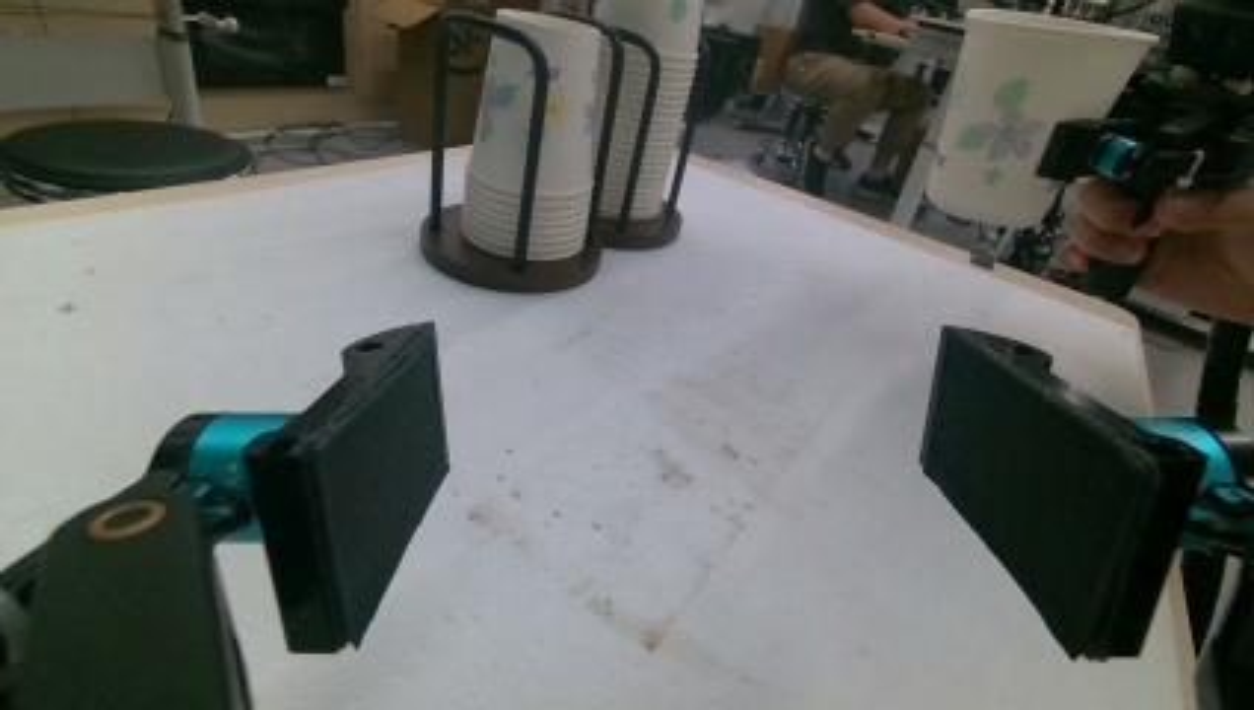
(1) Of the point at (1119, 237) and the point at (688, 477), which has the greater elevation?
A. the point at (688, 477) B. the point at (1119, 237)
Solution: B. the point at (1119, 237)
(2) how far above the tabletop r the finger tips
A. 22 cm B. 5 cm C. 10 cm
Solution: C. 10 cm
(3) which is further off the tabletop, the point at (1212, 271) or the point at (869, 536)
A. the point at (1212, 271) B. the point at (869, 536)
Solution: A. the point at (1212, 271)
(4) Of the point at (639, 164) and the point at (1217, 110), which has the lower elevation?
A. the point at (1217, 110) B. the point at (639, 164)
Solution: B. the point at (639, 164)
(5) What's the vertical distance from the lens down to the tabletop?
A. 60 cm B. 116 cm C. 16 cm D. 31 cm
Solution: C. 16 cm
